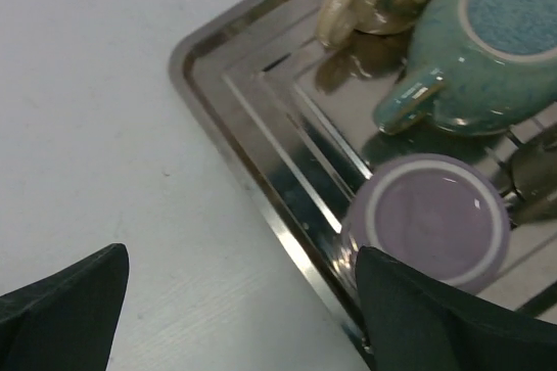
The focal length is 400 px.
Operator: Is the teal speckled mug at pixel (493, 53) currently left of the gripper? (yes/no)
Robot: no
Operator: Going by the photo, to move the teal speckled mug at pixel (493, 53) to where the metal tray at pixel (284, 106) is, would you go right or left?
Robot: left
